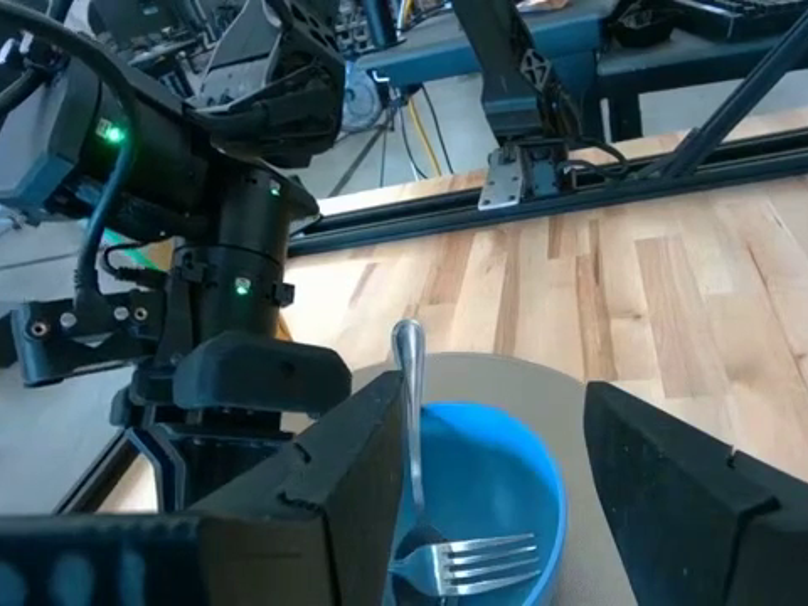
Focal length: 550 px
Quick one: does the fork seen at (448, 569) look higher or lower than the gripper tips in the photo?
lower
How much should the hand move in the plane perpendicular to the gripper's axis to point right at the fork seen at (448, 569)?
left 0.009 m, then down 0.170 m
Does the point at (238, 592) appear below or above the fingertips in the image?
below
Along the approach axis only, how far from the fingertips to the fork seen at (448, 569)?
0.123 m
